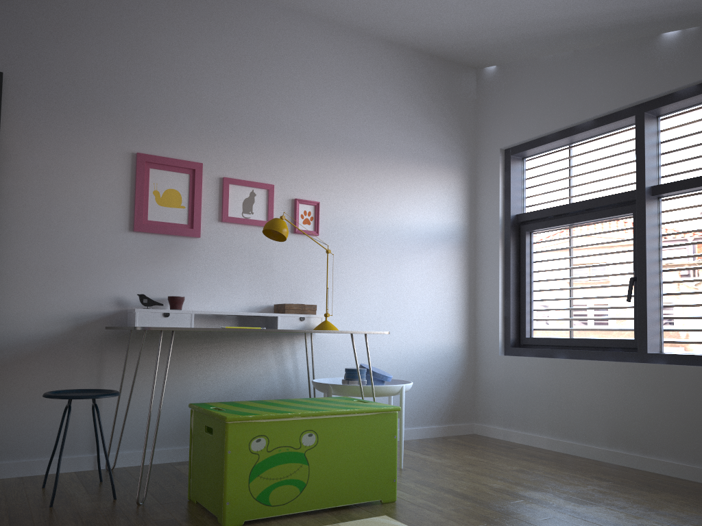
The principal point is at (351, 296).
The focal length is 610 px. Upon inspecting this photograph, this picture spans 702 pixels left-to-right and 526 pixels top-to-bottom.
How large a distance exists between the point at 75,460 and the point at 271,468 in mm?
1371

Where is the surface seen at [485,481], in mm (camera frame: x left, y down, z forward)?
(-683, 941, 3077)

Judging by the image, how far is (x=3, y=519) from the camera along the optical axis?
7.68 ft

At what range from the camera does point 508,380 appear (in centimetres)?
432

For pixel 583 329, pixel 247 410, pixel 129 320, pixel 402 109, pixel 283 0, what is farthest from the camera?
pixel 402 109

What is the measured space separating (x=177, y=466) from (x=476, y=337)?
2.40 meters

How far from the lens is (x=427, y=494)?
2807 millimetres

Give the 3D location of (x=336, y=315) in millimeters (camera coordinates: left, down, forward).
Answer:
(93, 126, 4009)

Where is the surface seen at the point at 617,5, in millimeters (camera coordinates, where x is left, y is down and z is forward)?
(-1374, -1504, 3132)

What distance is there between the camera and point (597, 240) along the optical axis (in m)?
3.95

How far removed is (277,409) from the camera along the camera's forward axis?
2.53 meters

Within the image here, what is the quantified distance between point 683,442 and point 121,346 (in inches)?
121

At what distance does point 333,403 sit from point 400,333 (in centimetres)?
156

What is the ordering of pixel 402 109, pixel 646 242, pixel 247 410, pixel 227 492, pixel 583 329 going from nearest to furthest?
pixel 227 492
pixel 247 410
pixel 646 242
pixel 583 329
pixel 402 109

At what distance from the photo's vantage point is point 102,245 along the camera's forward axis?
327 centimetres

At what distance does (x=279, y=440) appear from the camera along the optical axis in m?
2.40

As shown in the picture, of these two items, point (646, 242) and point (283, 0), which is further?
point (283, 0)

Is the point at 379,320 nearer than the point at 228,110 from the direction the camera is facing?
No

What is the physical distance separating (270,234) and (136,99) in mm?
1058

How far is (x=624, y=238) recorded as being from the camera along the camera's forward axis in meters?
3.78

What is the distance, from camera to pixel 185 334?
3.48m

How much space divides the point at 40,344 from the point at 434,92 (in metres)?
3.18
